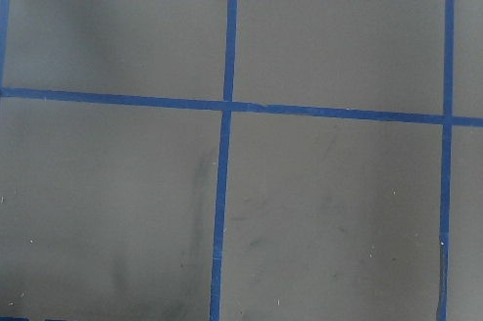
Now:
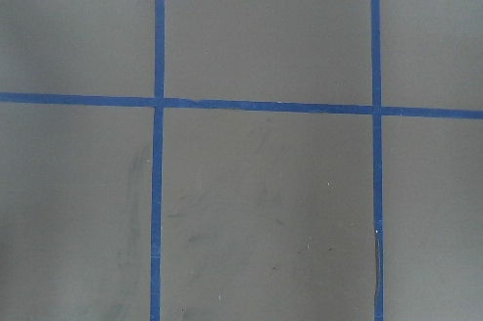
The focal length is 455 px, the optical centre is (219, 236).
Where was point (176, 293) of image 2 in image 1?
[236, 295]
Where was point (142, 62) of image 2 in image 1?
[213, 65]
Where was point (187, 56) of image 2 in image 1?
[257, 61]
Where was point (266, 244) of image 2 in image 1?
[328, 251]
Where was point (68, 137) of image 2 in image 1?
[137, 137]
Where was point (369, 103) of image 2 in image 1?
[440, 112]
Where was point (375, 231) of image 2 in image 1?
[441, 243]
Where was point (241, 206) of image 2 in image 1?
[304, 212]
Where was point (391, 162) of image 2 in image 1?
[460, 174]
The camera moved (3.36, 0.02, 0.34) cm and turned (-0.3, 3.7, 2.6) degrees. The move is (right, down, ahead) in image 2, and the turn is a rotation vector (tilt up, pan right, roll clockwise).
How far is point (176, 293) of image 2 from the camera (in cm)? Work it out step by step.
In image 1: (236, 295)
Lens distortion: small
With the camera's turn undone = (236, 295) rotated by (0.3, -3.7, -2.6) degrees = (209, 292)
Parallax in x = 209 - 176 = 33 px
Pixels from centre = 209 - 219 = -10 px
Depth = (focal length · move right - pixels from centre · move ahead) / parallax = (455 · 3.36 - (-10) · 0.34) / 33 = (1528.8 - (-3.4)) / 33 = 1532.2 / 33 = 46.4 cm
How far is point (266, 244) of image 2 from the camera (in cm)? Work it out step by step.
In image 1: (328, 251)
Lens distortion: small
With the camera's turn undone = (328, 251) rotated by (0.3, -3.7, -2.6) degrees = (298, 244)
Parallax in x = 298 - 266 = 32 px
Pixels from centre = 298 - 219 = 79 px
Depth = (focal length · move right - pixels from centre · move ahead) / parallax = (455 · 3.36 - 79 · 0.34) / 32 = (1528.8 - 26.86) / 32 = 1501.94 / 32 = 46.9 cm
